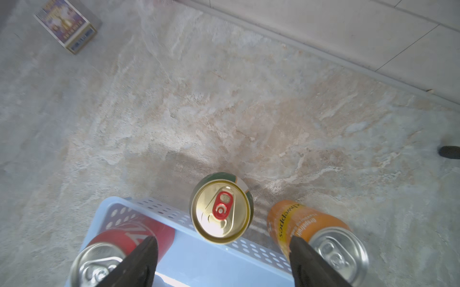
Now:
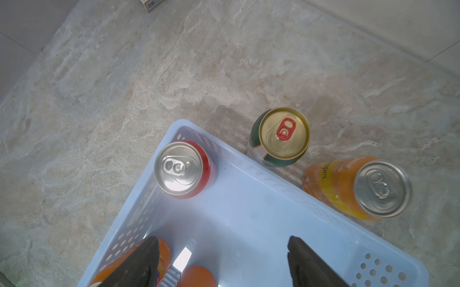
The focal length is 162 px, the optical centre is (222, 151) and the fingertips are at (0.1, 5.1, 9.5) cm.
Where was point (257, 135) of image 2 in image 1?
[193, 214]
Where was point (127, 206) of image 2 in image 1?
out of view
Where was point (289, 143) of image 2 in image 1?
[228, 221]
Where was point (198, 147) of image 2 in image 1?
[124, 242]
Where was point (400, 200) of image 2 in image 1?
[356, 269]
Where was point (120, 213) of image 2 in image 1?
out of view
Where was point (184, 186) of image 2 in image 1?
out of view
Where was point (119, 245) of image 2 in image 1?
out of view
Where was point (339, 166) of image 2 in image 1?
[292, 229]
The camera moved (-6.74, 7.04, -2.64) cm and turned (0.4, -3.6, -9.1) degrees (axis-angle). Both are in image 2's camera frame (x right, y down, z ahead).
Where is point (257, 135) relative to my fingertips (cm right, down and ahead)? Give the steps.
Match in image 1: (193, 214)
Lens distortion: small
Without the rotation = (193, 214) rotated by (-0.4, 3.6, 9.1) degrees = (194, 210)
Shift in y = 210 - 135 = 75 px
Pixels from centre = 210 - 151 = 59 px
Depth = (focal length × move down - pixels from centre × move ahead) / shift = (162 × 7.04 - 59 × (-2.64)) / 75 = (1140.48 - (-155.76)) / 75 = 1296.24 / 75 = 17.3 cm
Right of the camera = (x - centre x) × depth / focal length = (257 - 222) × 17.3 / 162 = 3.7 cm
Down from the camera = (y - centre y) × depth / focal length = (135 - 151) × 17.3 / 162 = -1.7 cm
Offset = (right, down, depth) - fingertips = (3.7, -1.7, 17.3) - (0.1, 5.1, 9.5) = (3.6, -6.8, 7.8) cm
Between the fingers? no
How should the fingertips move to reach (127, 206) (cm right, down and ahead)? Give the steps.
Match in image 1: out of view, so can't triangulate
Depth by eye ≈ 21.0 cm
Right of the camera ≈ -12.4 cm
Down from the camera ≈ 6.5 cm
Offset = (right, down, depth) - fingertips = (-12.4, 6.5, 21.0) - (0.1, 5.1, 9.5) = (-12.5, 1.4, 11.5) cm
Between the fingers? no
